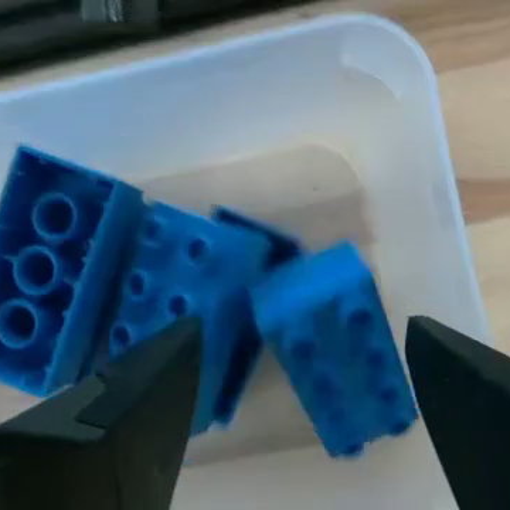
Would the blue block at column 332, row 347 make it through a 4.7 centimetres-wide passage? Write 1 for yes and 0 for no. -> 1
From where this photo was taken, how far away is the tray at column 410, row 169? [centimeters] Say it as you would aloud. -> seventeen centimetres
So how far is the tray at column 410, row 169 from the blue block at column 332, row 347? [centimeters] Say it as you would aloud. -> eight centimetres
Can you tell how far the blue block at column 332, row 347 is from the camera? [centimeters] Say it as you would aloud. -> twelve centimetres
